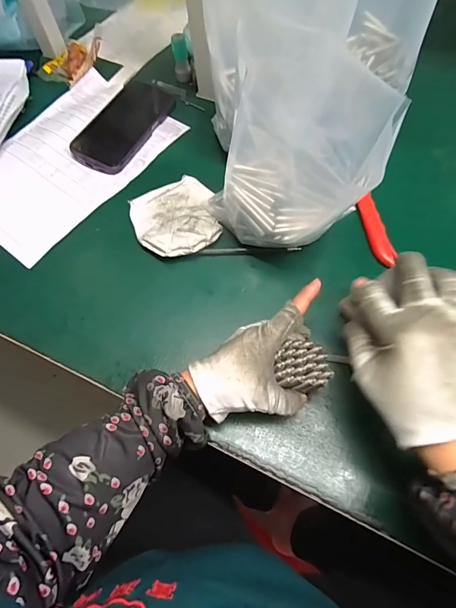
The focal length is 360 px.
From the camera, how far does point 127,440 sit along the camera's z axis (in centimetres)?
28.4

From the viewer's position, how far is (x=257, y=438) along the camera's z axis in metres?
0.333

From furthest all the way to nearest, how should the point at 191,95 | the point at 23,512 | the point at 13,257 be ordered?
the point at 191,95, the point at 13,257, the point at 23,512

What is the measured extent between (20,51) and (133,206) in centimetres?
41.5

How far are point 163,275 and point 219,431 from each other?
18.4 centimetres

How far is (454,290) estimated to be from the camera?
26.1 cm

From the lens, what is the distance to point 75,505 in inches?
10.39

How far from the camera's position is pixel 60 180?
49.8cm

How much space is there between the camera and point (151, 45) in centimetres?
64.0

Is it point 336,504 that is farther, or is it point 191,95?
point 191,95

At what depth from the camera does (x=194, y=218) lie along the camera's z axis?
431 mm

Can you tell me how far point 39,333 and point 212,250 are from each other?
21.1 cm

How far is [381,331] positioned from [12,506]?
0.957ft

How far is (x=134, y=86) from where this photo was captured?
0.542m

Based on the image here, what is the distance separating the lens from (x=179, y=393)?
29.7 cm

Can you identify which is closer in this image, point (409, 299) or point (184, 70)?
point (409, 299)

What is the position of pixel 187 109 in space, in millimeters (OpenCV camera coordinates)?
(-63, -299, 556)

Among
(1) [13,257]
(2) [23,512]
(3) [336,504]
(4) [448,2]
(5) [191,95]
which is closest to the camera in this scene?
(2) [23,512]

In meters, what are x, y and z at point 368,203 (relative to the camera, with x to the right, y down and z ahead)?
(0.169, -0.121, 0.436)

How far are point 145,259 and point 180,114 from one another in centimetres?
26.7

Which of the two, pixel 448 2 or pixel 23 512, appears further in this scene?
pixel 448 2

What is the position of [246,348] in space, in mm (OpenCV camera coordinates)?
(16, 38, 308)

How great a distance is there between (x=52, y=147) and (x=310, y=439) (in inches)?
20.38
